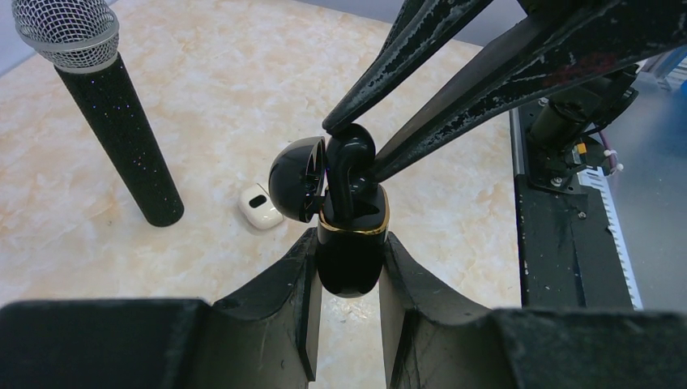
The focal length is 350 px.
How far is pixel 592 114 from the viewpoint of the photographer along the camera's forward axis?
40.8cm

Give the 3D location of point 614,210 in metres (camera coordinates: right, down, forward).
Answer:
(0.349, 0.021, 0.456)

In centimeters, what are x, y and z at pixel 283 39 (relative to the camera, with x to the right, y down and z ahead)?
(-11.5, -27.0, 60.7)

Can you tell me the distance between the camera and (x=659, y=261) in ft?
1.36

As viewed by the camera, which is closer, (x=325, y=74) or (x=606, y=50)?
(x=606, y=50)

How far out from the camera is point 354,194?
0.10m

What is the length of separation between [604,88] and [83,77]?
1.608 ft

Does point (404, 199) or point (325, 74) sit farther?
point (325, 74)

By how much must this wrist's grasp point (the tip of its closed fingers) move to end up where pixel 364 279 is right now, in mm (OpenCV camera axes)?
(5, 7, -41)

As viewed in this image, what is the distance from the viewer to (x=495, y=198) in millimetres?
450

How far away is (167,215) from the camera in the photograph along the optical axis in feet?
1.17

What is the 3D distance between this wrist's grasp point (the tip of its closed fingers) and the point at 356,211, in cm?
4.7

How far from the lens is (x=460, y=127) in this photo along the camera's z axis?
0.09 m

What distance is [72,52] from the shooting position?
0.673ft

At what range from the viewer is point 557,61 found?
0.07m

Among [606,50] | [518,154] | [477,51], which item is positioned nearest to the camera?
[606,50]

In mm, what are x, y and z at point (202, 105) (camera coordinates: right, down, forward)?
(-203, -123, 483)

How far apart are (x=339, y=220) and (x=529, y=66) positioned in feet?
0.20

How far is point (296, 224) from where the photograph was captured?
1.277 feet

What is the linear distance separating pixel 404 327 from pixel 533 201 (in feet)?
1.46

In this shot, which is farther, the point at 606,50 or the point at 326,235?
the point at 326,235

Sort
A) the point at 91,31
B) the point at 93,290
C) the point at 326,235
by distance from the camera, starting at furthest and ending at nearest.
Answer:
1. the point at 93,290
2. the point at 91,31
3. the point at 326,235

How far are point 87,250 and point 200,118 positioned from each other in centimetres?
21.0

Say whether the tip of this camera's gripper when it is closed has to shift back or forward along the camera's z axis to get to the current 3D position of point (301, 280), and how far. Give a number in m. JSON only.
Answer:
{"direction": "back", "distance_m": 0.057}

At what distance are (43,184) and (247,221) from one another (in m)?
0.23

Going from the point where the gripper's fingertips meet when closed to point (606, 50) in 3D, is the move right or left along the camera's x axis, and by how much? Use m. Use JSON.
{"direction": "right", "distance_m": 0.051}

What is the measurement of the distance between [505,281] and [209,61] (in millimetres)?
518
